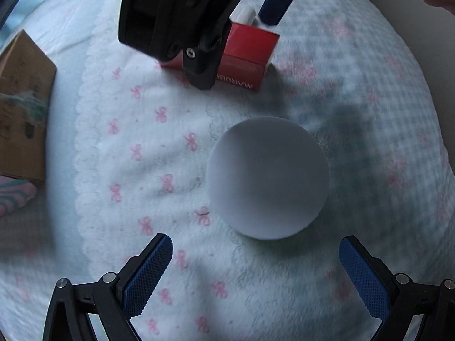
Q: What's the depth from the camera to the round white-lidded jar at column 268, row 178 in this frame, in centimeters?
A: 9.9 centimeters.
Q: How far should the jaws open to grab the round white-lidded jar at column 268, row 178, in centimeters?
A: 6.4 centimeters.
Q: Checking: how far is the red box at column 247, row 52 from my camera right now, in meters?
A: 0.121 meters.
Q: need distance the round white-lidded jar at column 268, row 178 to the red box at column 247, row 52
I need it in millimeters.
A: 94 millimeters.
